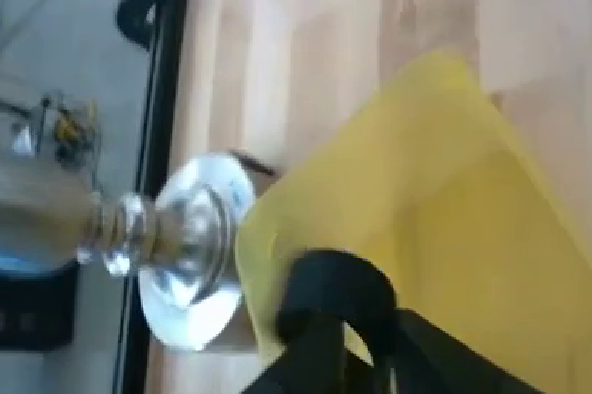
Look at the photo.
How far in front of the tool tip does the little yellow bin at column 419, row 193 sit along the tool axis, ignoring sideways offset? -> Something like 12.7 centimetres.
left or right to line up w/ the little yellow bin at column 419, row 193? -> That's right.
